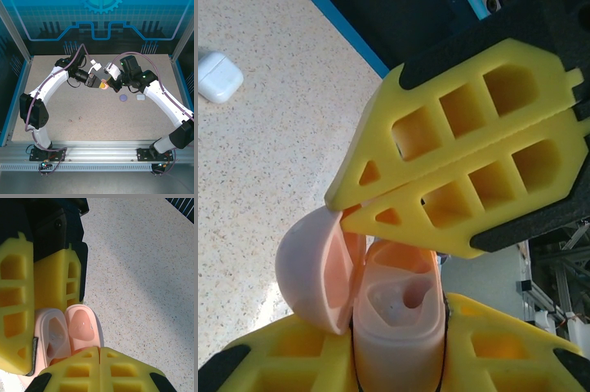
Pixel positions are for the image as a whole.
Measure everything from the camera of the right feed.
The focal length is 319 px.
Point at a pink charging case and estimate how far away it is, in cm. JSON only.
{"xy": [395, 326], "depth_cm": 6.7}
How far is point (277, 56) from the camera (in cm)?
44.4
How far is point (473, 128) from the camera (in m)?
0.075
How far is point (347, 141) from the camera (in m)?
0.501
